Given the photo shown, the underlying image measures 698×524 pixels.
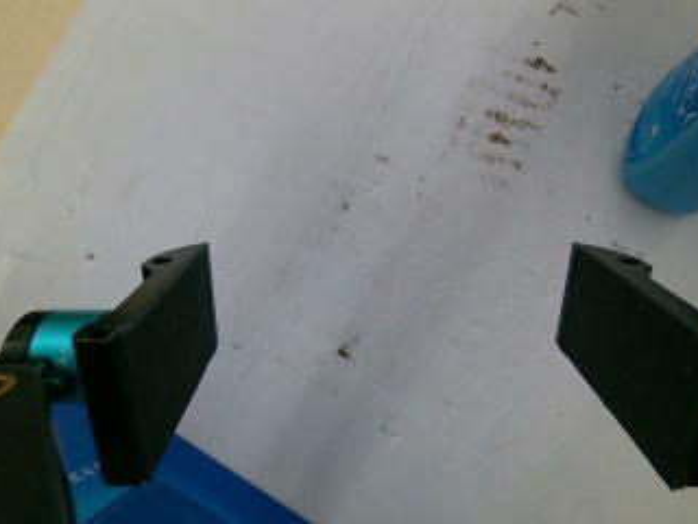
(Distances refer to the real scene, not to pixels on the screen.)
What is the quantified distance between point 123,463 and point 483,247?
20.1 centimetres

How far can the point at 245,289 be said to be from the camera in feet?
0.840

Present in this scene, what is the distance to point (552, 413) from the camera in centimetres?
22.8

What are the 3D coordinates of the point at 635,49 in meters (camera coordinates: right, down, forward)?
(0.148, -0.110, 0.243)

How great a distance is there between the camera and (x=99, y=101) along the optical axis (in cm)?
28.3

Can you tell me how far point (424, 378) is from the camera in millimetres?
238

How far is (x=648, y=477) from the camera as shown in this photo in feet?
0.719

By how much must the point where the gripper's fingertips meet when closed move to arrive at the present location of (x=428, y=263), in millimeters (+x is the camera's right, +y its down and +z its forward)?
(32, -7, 131)

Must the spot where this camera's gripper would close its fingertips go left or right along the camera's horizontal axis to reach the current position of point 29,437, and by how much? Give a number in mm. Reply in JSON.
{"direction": "left", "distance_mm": 46}

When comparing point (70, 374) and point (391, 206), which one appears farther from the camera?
point (391, 206)

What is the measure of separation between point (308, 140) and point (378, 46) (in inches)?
2.57

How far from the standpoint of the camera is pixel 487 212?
243 mm

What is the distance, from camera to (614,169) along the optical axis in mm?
238

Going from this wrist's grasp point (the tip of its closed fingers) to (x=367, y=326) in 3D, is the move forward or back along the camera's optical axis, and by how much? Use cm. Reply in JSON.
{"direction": "forward", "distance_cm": 13.1}

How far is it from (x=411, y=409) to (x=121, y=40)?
273 mm

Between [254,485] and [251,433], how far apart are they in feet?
0.085

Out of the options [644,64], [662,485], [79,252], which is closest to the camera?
[662,485]

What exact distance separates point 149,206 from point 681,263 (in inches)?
11.04

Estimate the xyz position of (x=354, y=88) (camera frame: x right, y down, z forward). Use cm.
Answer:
(0.3, -9.6, 26.1)

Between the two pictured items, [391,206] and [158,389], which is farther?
[391,206]

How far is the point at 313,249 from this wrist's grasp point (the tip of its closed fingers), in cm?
14.3

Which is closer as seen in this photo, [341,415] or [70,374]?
[70,374]

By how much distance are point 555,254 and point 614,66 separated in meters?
0.103

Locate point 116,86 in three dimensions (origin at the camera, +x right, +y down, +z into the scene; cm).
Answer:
(-14.0, -10.6, 28.2)

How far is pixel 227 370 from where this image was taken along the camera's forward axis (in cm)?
25.2

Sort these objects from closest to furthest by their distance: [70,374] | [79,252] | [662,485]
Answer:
[70,374] → [662,485] → [79,252]

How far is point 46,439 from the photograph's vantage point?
0.055 metres
